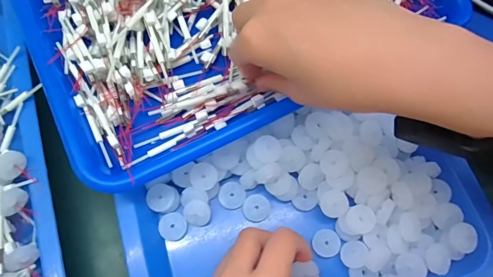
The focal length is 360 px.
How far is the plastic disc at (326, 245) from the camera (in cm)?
28.2
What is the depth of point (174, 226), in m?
0.282
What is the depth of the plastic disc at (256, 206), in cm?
29.2
